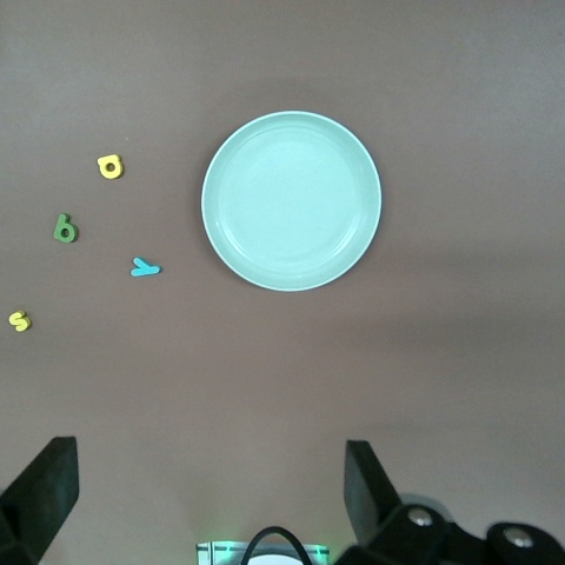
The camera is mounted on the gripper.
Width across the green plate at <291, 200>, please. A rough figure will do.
I'd say 20 cm.
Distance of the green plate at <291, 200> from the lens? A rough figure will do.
Roughly 52 cm from the viewpoint.
